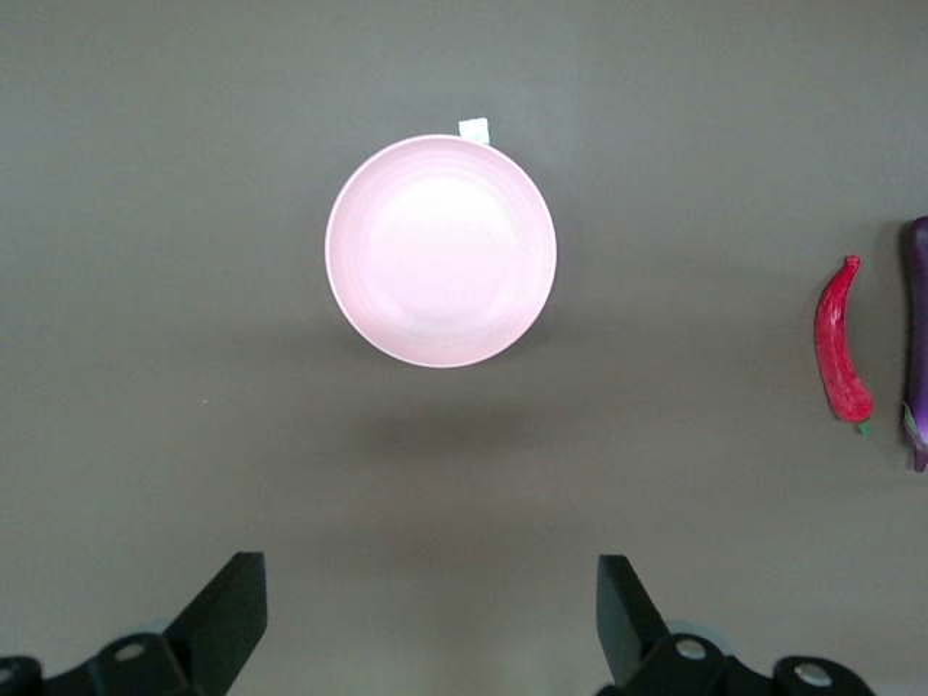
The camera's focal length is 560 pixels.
> A point one quarter of the way from the red chili pepper at (851, 405) toward the small white tag at (474, 129) lies on which side of the red chili pepper at (851, 405), left or right?
left
> If the arms must not cross, with one working from the image's left and the other from its right, which object goes to the left arm, the small white tag at (474, 129) or the red chili pepper at (851, 405)?
the small white tag
